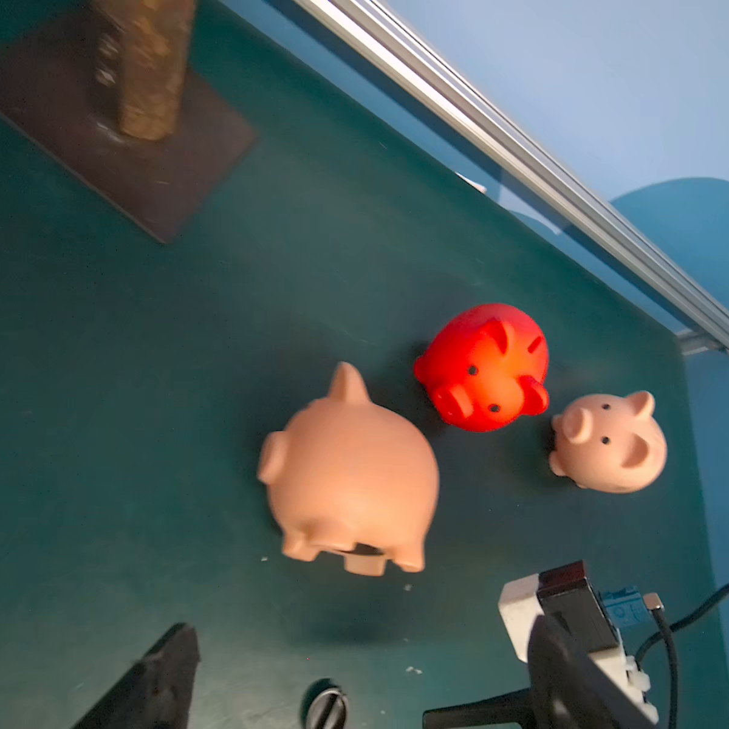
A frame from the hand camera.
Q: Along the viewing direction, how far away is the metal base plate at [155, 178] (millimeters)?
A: 302 millimeters.
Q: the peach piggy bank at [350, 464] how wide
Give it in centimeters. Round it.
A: 11 centimeters.
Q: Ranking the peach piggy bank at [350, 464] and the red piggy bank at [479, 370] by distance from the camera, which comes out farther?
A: The red piggy bank.
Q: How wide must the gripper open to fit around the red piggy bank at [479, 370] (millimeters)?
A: 109 millimeters.
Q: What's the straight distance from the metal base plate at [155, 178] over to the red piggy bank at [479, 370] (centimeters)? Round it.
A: 28 centimeters.
